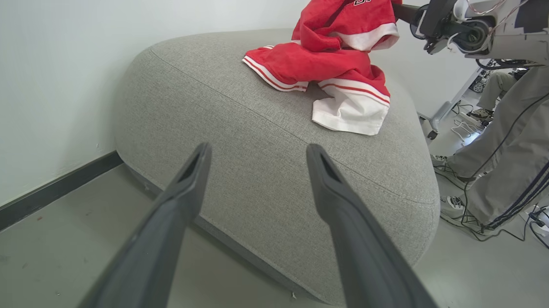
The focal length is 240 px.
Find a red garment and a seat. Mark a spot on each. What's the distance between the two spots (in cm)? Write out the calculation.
Red garment: at (330, 64), depth: about 32.4 cm
Seat: at (248, 161), depth: about 34.2 cm
Gap in the image plane: about 17.6 cm
Depth gap = 34.2 - 32.4 = 1.8 cm
Distance = sqrt(gap in the image plane^2 + depth gap^2) = sqrt(17.6^2 + 1.8^2) = 17.7 cm
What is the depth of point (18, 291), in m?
0.34
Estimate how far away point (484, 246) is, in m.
0.83
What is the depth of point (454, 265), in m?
0.71
